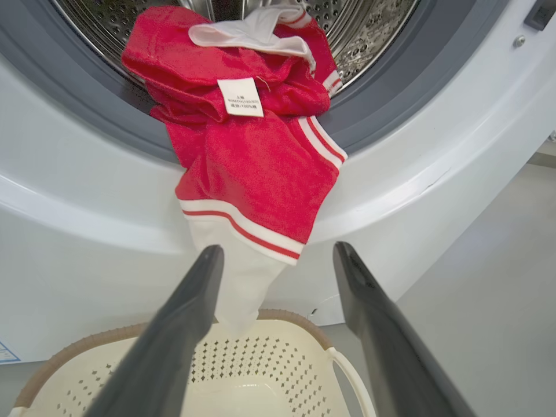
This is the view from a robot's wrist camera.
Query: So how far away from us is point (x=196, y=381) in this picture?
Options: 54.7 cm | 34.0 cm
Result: 34.0 cm
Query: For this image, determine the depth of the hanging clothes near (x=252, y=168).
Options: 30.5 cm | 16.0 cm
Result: 16.0 cm
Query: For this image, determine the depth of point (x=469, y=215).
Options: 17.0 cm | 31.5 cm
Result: 31.5 cm
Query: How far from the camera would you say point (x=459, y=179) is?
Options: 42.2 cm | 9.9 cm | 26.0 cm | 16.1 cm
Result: 26.0 cm
